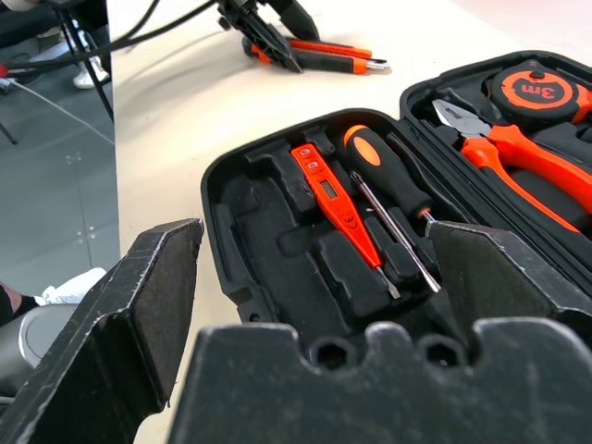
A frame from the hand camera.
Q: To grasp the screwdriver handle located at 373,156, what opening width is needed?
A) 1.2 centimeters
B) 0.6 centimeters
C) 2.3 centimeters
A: C
